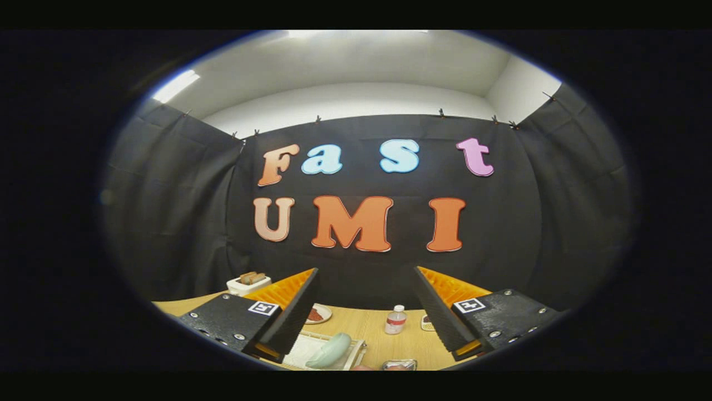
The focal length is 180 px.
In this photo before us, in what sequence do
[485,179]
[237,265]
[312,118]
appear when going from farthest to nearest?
[312,118] → [237,265] → [485,179]

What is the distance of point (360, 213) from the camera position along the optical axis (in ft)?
2.630

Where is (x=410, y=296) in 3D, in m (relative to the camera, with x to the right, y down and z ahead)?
(0.216, 0.444, 0.695)

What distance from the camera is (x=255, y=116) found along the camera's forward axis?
1.402 m

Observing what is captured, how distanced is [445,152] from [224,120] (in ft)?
7.583

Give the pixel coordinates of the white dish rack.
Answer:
(303,345)

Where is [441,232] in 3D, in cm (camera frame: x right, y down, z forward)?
(34.5, 12.2, 72.5)

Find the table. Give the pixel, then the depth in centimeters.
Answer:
(367, 328), 55.6 centimeters

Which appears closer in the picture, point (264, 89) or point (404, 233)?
point (404, 233)

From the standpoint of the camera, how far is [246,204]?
96.6 cm

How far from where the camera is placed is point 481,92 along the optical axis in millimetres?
1265

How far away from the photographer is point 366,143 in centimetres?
86.1

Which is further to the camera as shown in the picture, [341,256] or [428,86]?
[428,86]

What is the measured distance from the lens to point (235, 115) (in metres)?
1.449

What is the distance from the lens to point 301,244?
832mm

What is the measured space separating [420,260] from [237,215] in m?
1.042

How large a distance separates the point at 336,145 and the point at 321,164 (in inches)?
5.55

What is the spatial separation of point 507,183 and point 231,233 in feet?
5.156

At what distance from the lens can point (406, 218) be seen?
2.503ft
